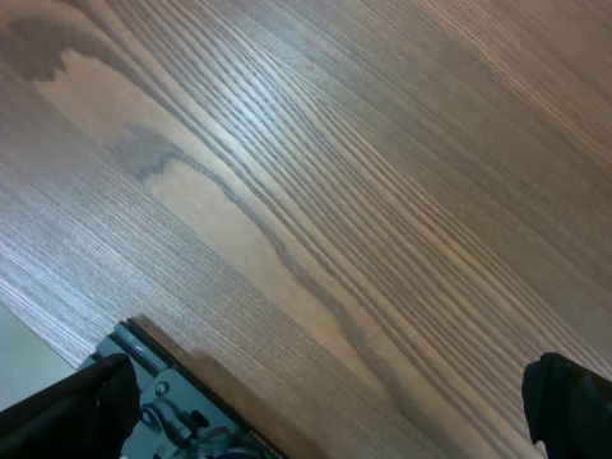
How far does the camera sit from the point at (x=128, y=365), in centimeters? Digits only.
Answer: 9.7
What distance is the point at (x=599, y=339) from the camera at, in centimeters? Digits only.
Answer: 32.4
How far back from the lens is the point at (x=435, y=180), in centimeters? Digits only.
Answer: 34.1
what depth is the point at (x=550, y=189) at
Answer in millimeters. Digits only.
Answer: 337
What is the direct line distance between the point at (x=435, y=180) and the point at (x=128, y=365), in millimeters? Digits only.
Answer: 295
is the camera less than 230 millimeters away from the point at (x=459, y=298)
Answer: no
